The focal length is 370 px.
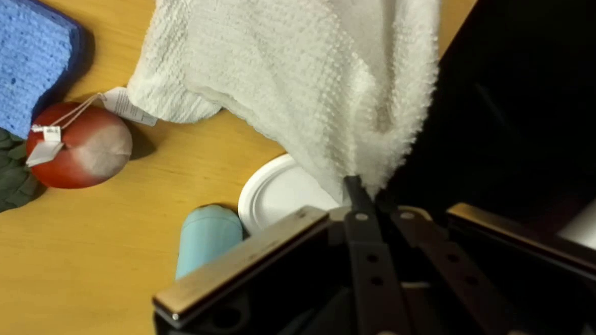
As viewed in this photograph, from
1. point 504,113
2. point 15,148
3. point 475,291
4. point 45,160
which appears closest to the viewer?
point 475,291

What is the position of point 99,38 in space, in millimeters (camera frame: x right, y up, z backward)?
(-160, 105, -301)

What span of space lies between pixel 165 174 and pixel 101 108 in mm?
97

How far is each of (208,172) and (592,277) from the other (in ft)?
1.176

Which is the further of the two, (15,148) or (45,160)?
(15,148)

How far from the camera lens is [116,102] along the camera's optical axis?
1.092 ft

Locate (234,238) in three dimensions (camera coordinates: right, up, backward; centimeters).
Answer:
(-7.1, -7.9, -41.4)

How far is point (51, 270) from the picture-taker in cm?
48.2

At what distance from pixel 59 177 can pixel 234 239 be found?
0.183 metres

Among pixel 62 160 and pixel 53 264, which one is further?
pixel 53 264

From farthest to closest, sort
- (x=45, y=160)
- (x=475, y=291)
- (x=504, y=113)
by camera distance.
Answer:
(x=504, y=113)
(x=45, y=160)
(x=475, y=291)

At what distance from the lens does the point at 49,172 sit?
0.287 m

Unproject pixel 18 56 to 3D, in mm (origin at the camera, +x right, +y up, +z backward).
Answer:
(-212, 85, -283)

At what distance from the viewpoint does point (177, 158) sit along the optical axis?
390mm

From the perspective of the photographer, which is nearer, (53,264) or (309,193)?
(309,193)

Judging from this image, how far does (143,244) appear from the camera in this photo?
471 mm

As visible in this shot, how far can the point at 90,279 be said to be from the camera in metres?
0.504

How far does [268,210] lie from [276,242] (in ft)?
1.116

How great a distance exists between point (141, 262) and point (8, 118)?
0.252 meters

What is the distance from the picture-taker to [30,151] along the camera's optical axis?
0.942 ft

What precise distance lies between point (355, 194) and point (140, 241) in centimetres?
39.6

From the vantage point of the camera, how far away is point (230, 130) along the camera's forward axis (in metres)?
0.376

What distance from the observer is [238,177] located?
1.371ft
